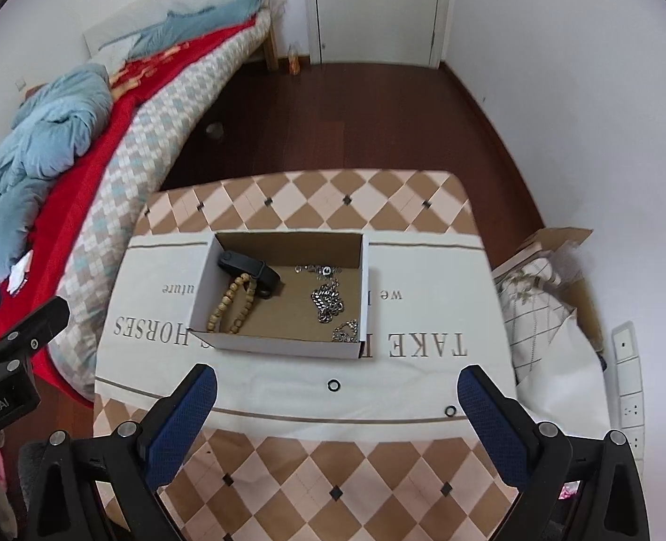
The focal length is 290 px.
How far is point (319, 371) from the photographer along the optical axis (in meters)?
0.307

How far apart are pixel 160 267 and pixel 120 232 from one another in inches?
7.35

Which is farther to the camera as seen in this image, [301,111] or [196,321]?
[301,111]

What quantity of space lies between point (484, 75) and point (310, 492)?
5.707ft

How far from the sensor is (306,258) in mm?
358

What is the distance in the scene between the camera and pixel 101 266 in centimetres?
41.2

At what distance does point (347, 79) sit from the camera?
153.6cm

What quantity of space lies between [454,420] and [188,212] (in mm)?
488

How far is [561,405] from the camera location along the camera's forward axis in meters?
0.455

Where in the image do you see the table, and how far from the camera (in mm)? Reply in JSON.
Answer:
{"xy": [291, 462], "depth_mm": 258}

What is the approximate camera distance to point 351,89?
4.764 feet

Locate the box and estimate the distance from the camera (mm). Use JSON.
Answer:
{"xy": [287, 340], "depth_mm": 257}

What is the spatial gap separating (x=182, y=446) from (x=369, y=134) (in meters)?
1.345

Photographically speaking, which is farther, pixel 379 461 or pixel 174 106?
pixel 174 106

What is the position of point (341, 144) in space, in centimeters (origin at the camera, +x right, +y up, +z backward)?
(3.4, 54.9, -118.1)

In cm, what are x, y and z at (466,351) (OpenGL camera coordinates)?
(15.8, -9.4, -30.9)

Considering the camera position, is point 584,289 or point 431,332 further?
point 584,289

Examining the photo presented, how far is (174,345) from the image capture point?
1.071ft

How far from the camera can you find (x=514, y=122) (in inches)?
37.39
